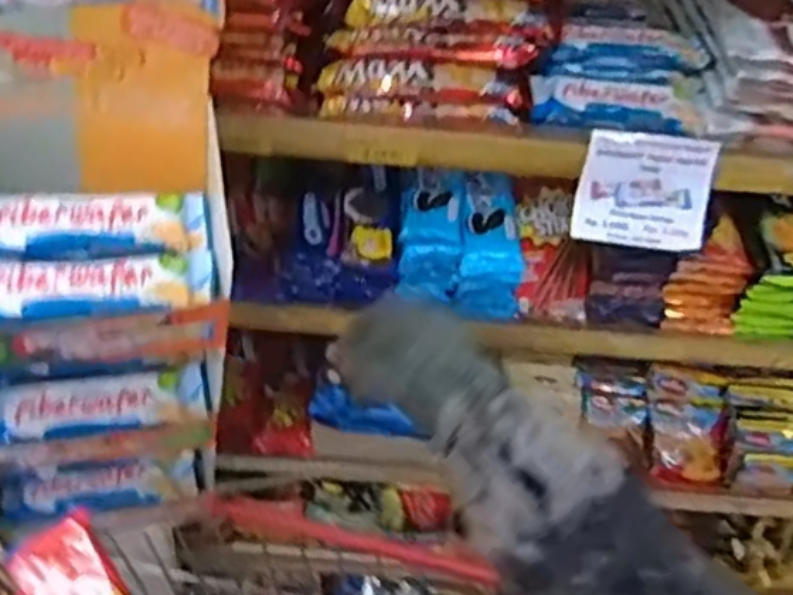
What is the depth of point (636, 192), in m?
0.650
